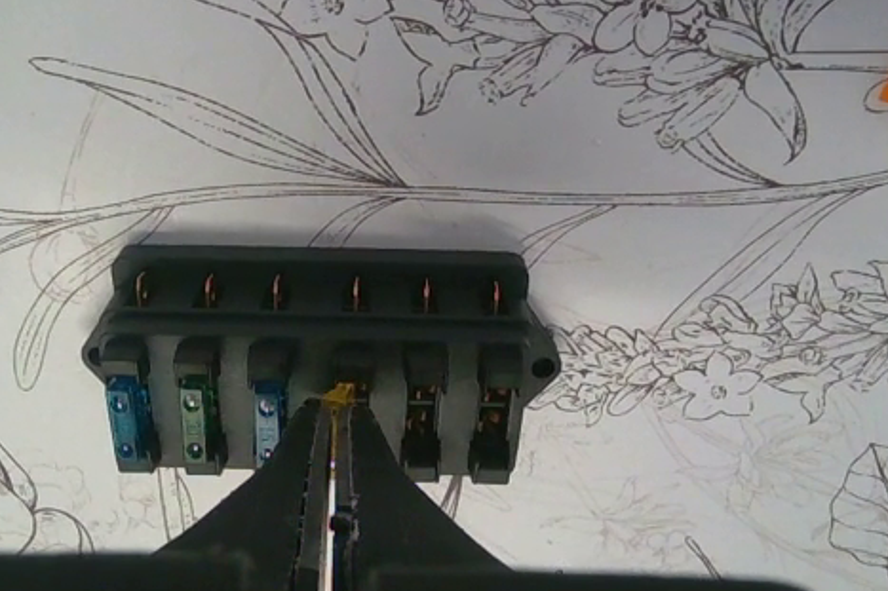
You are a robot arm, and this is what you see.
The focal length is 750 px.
<question>you're the gripper. is the fuse box at (x=320, y=331) less than 5 cm from your fingertips? True or false?</question>
<answer>true</answer>
